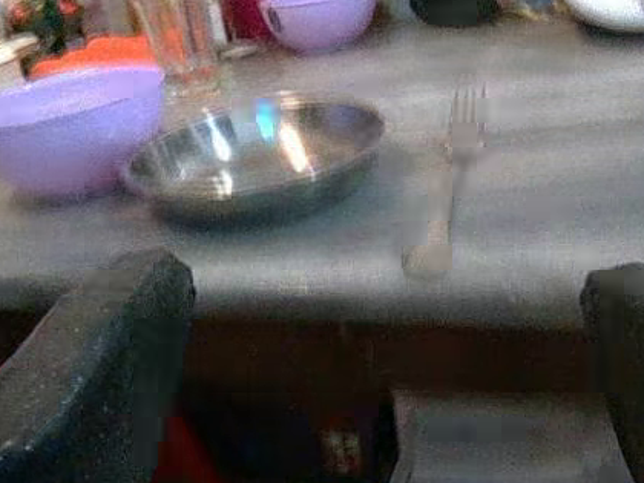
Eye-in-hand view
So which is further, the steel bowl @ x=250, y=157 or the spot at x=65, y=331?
That's the steel bowl @ x=250, y=157.
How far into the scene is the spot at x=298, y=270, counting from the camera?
About 0.277 m.
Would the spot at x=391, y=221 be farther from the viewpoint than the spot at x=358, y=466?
no
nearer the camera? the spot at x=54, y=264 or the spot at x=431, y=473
It looks like the spot at x=54, y=264 is nearer.
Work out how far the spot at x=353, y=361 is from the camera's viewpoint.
0.282 m, roughly.
